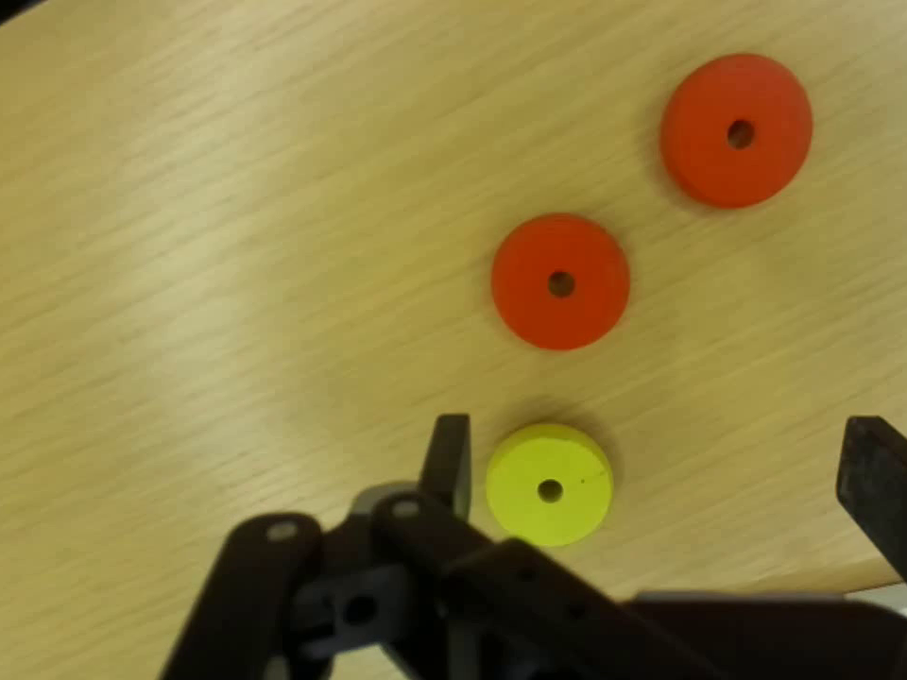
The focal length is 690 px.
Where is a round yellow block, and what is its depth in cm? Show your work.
Position in the image: (551, 516)
Endpoints: (485, 484), (613, 484)
Apparent span = 613 - 485 = 128 px
True span: about 3.6 cm
Depth = focal length * true span / apparent span = 690 * 3.6 / 128 = 19.4 cm
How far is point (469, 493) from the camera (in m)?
0.143
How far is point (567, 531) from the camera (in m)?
0.199
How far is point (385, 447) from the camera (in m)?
0.206
